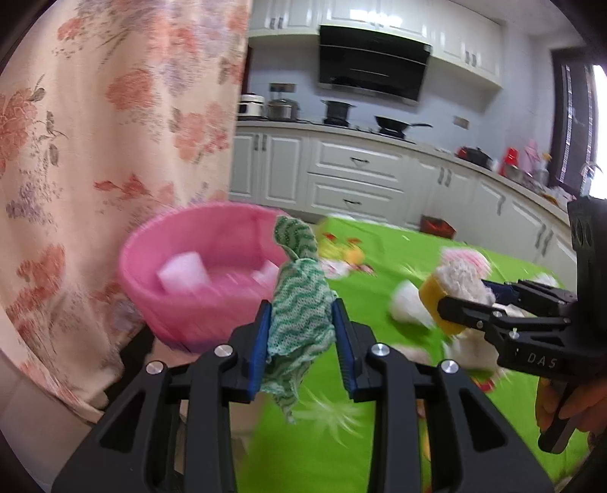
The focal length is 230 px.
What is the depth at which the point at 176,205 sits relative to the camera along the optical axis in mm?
387

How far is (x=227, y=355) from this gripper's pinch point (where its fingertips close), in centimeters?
6.1

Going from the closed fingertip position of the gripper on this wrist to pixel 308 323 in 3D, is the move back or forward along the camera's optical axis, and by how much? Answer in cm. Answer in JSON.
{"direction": "back", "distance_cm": 2.4}

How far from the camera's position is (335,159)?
1606mm

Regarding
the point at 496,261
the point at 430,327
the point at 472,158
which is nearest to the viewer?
the point at 430,327

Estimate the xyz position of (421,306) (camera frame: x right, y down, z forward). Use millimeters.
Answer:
(146, 70, 255)

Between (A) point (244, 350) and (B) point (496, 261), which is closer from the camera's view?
(A) point (244, 350)

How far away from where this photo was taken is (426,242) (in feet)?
1.582

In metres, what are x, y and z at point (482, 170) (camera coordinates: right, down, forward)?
(1.332, -0.582, 1.270)

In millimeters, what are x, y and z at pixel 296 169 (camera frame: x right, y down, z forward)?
(-40, -608, 1708)

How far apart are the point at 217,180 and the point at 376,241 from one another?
1.371ft

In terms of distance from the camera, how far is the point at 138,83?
21.1cm

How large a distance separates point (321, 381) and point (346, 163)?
63.89 inches

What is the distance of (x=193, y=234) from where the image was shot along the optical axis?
35.9 centimetres

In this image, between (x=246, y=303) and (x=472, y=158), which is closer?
(x=246, y=303)

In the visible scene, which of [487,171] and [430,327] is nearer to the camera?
[430,327]

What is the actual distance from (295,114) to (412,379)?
211.7 cm

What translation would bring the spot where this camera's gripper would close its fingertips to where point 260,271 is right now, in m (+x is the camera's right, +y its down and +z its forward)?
(-0.072, 0.002, 0.268)

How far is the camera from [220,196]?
1.946 ft

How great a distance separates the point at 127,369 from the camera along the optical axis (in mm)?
284

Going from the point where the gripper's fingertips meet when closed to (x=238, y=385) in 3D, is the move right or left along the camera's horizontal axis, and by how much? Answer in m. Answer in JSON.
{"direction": "left", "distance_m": 0.021}

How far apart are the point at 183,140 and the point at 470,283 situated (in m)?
0.510

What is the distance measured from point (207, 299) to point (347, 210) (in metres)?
1.702

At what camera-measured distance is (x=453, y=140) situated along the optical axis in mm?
1726

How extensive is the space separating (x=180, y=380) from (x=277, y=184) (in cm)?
183.0

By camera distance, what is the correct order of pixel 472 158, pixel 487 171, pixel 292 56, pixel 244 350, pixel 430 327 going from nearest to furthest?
pixel 244 350
pixel 430 327
pixel 487 171
pixel 472 158
pixel 292 56

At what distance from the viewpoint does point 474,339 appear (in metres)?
0.210
